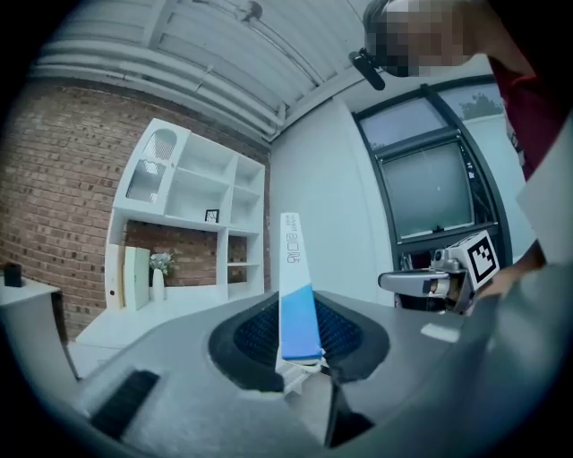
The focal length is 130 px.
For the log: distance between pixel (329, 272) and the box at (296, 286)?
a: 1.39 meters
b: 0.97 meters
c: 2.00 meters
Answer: b
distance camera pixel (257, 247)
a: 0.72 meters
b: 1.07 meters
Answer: b
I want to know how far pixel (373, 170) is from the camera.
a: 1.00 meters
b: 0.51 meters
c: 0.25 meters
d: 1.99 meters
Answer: a
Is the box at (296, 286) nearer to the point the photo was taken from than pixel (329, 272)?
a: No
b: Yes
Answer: b
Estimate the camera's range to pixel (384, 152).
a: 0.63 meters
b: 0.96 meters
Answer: b
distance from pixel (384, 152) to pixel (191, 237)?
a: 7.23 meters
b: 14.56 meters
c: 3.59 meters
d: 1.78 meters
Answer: d
